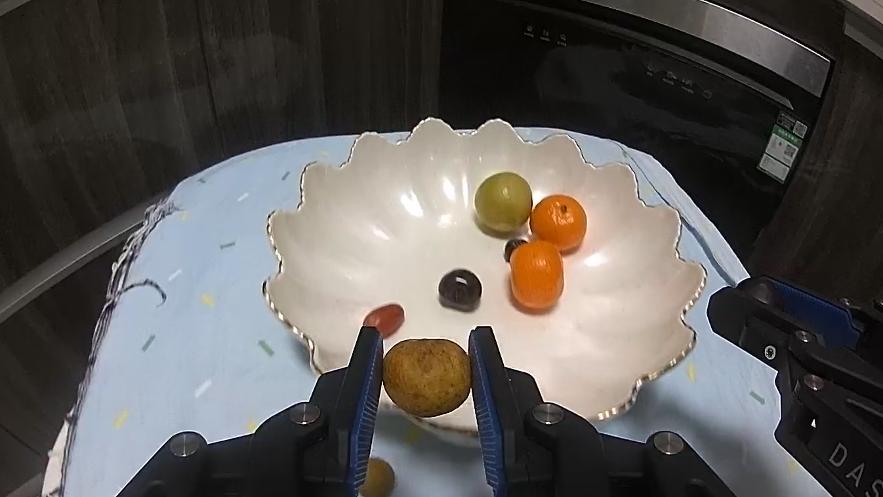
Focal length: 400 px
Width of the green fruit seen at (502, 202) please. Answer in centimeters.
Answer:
Around 4.7 cm.
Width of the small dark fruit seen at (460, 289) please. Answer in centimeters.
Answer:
Around 2.9 cm.
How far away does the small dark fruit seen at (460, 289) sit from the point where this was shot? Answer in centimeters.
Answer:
Around 26.3 cm.
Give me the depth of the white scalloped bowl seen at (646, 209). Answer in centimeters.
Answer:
Around 27.9 cm.
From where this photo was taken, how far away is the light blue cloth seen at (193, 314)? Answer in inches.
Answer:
Around 10.4 in.
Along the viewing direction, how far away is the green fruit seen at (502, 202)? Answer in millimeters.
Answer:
Around 310 mm.
